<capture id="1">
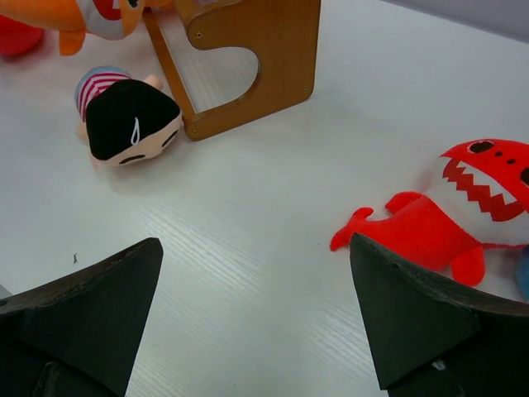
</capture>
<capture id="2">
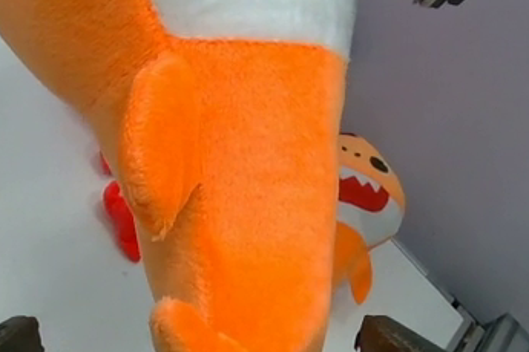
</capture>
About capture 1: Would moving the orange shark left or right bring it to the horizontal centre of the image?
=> Right
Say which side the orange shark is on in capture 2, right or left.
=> Right
